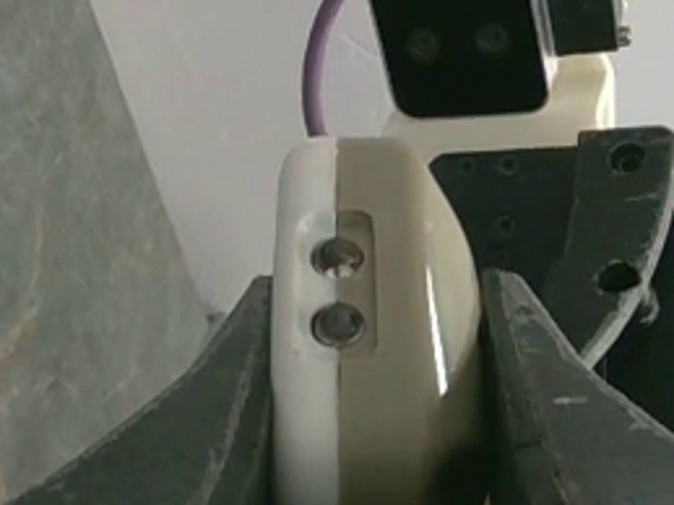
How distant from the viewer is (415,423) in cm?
10.9

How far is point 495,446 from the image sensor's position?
0.359ft

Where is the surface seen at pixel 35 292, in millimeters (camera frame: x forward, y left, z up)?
(563, 147, -19)

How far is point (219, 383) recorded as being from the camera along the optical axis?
0.105m

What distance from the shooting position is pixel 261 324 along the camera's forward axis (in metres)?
0.121

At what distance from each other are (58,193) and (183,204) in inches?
8.07

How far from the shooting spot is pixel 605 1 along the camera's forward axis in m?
0.266

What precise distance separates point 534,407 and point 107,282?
57.4 cm

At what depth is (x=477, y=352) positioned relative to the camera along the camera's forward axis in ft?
0.395

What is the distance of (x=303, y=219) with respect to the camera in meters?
0.118

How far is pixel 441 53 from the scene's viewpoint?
0.915 ft

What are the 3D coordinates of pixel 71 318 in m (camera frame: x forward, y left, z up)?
(0.595, 0.136, -0.033)

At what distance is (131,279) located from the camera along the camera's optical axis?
0.691m

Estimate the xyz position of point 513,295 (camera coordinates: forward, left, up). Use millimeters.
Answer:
(130, -21, -5)

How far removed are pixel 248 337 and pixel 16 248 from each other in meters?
0.463
